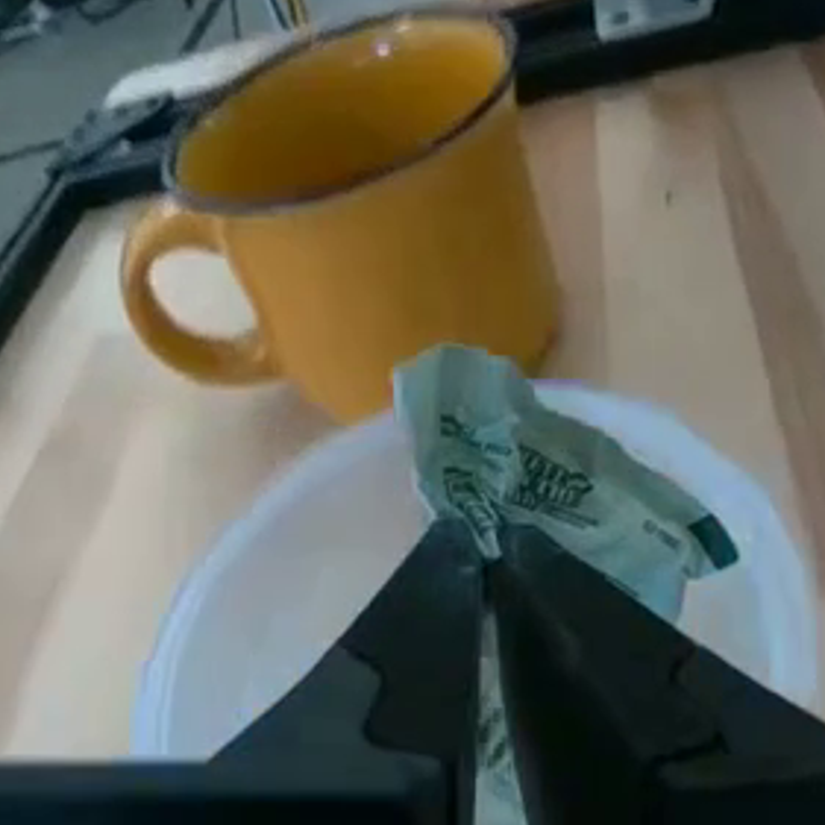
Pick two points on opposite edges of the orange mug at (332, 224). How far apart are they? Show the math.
Actual size ≈ 12.9 cm
Endpoints: (123, 261), (531, 189)
Size in pixels = √((531 - 123)² + (261 - 189)²) = 414 px
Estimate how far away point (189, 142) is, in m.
0.296
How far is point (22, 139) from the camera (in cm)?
318.1
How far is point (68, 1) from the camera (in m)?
3.793
